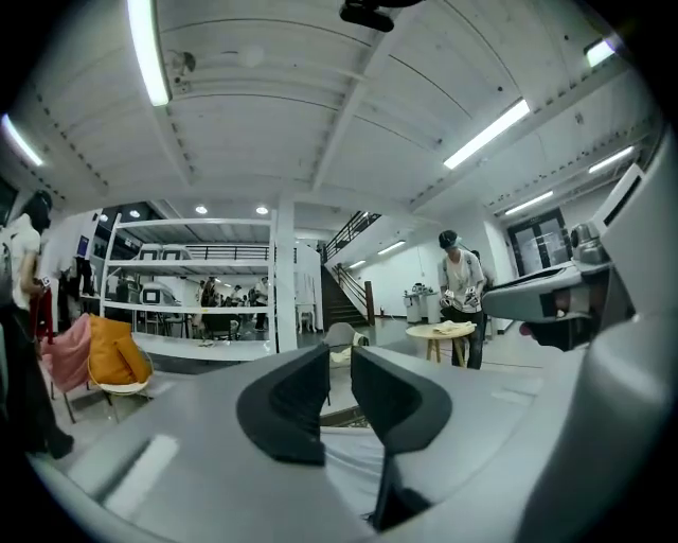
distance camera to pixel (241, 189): 2.1 metres.
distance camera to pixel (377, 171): 2.3 metres.
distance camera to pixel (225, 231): 1.6 metres.
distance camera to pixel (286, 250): 2.1 metres.
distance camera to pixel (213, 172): 1.8 metres.
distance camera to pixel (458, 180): 2.0 metres.
